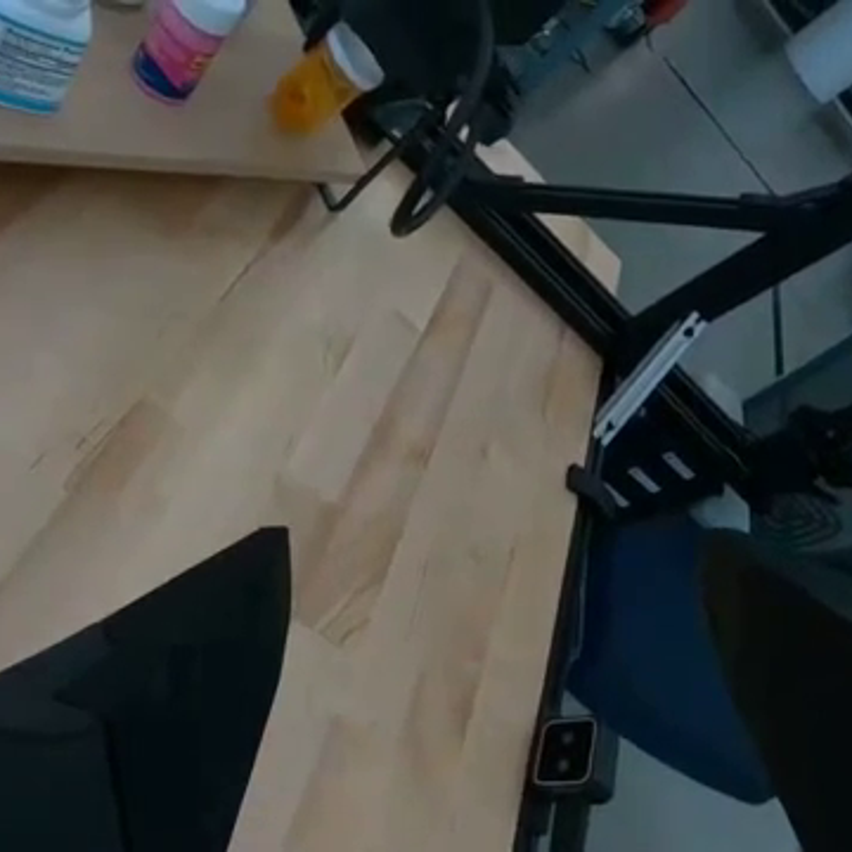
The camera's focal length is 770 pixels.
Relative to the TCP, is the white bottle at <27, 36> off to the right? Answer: nope
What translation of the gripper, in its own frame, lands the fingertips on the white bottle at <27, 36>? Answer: left: 0.207 m, up: 0.110 m and forward: 0.311 m
